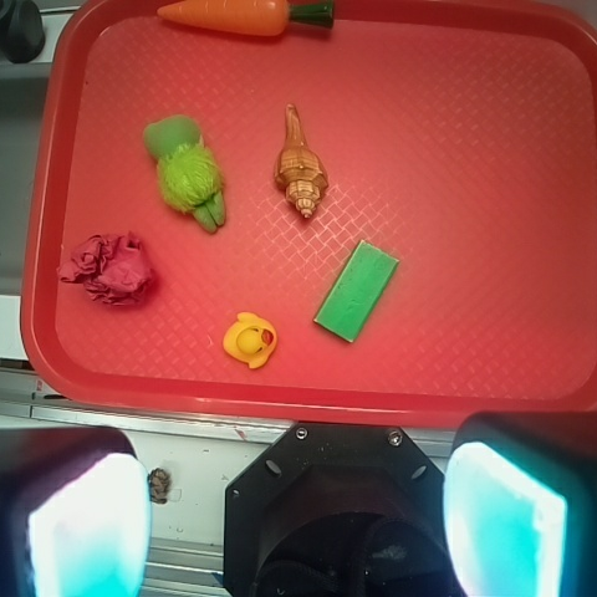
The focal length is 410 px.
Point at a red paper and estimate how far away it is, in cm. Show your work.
Pixel: (108, 264)
Opposite edges: (78, 246), (146, 286)
Size in the image = sqrt((146 - 78)**2 + (286 - 246)**2) = 79 px
Actual size ~ 4.7 cm
Depth = focal length * actual size / size in the image = 410 * 4.7 / 79 = 24.4 cm
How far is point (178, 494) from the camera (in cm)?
29.0
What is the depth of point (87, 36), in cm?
29.7
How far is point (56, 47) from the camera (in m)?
0.289
